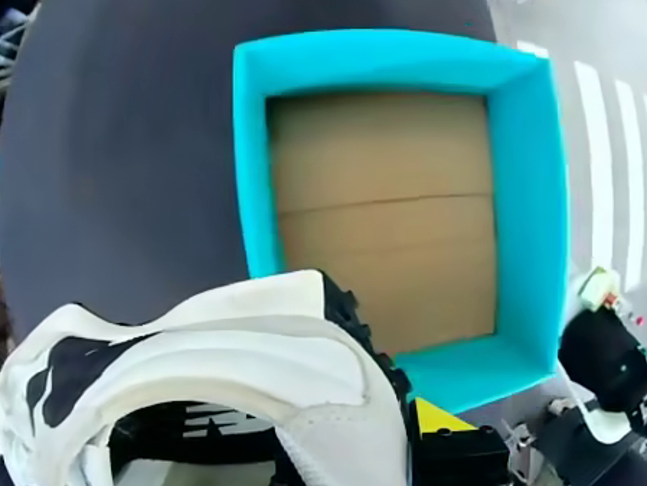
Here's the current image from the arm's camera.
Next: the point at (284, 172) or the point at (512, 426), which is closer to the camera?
The point at (284, 172), it seems.
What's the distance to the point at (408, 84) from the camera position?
Close to 32.1 cm.
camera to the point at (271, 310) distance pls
11.5 cm from the camera.
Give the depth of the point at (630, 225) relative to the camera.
Close to 117.2 cm.
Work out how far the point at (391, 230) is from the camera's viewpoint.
Looks like 36.6 cm.
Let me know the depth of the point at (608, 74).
It's 104.2 cm away.
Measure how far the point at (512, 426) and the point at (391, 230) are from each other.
Straight line: 177.5 cm.
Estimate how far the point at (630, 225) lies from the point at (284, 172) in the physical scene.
209.4 cm
